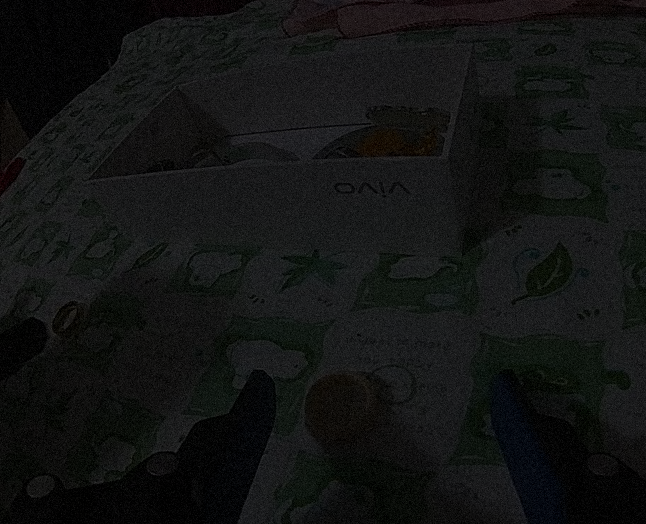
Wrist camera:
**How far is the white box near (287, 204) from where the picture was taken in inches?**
6.4 inches

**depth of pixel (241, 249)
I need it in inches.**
7.7 inches

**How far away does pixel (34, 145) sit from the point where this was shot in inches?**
18.7 inches

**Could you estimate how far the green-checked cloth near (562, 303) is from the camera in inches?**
4.9 inches

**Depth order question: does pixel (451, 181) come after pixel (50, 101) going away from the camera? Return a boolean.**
False

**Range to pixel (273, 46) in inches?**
14.7 inches

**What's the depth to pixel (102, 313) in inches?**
7.9 inches

